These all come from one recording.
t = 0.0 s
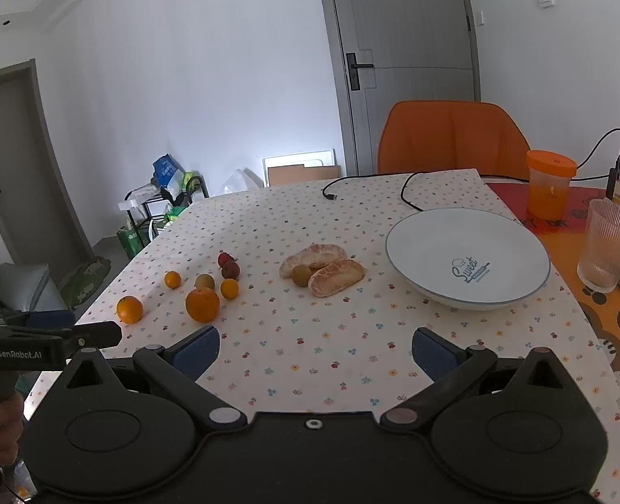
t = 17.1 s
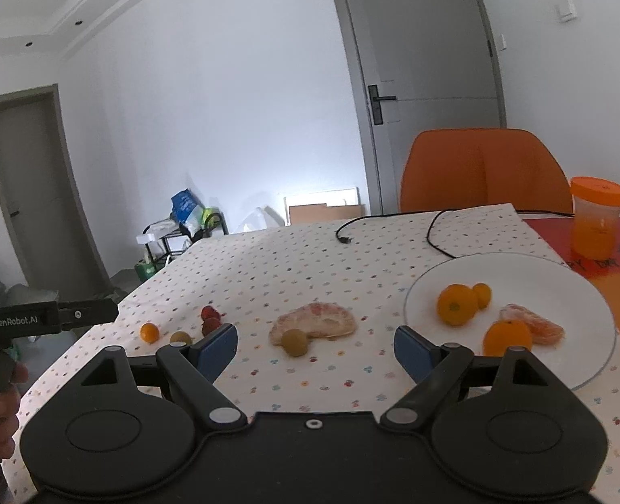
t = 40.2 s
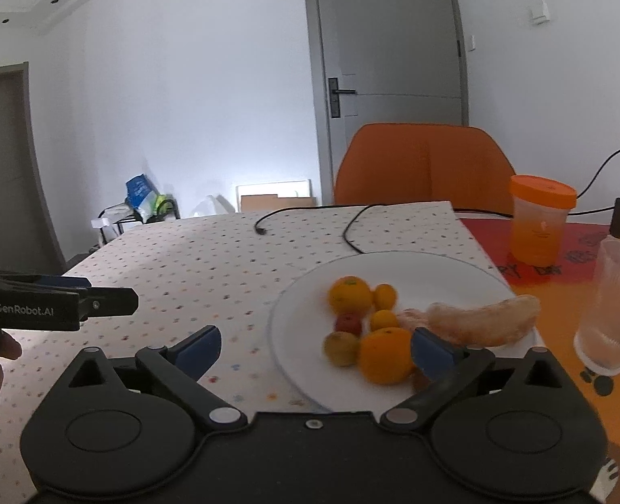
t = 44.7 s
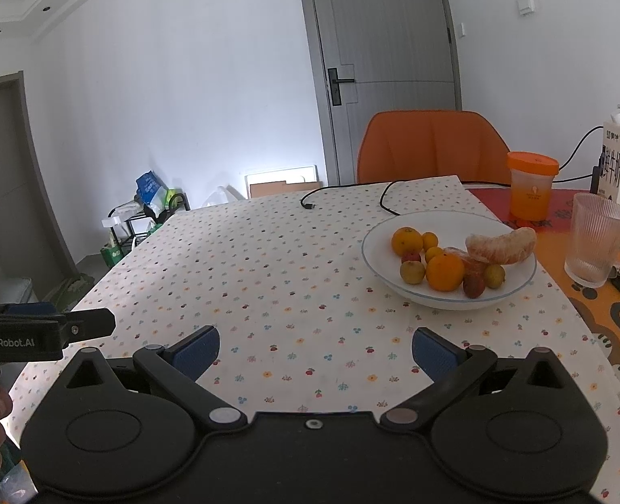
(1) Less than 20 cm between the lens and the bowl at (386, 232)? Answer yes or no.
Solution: no
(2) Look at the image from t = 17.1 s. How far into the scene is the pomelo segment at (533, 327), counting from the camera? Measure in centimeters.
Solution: Measured from the camera, the pomelo segment at (533, 327) is 20 cm away.
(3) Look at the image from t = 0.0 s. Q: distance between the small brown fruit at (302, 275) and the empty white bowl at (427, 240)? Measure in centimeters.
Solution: Taking depth into account, the small brown fruit at (302, 275) and the empty white bowl at (427, 240) are 17 cm apart.
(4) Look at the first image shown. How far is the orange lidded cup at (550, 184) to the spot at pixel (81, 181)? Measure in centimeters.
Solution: The 3D distance between the orange lidded cup at (550, 184) and the spot at pixel (81, 181) comes to 310 cm.
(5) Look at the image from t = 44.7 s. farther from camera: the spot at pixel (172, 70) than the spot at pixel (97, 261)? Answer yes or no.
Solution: no
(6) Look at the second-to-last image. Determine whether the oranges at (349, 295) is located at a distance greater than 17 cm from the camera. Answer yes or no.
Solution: yes
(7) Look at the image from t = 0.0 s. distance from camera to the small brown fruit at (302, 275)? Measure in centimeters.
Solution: The depth of the small brown fruit at (302, 275) is 36 cm.
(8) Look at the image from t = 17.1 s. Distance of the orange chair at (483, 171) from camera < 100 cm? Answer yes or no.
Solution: yes
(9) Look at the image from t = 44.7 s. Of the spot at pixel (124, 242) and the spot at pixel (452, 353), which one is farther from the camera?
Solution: Looking at the spot at pixel (452, 353) and the spot at pixel (124, 242), the one further back is the spot at pixel (124, 242).
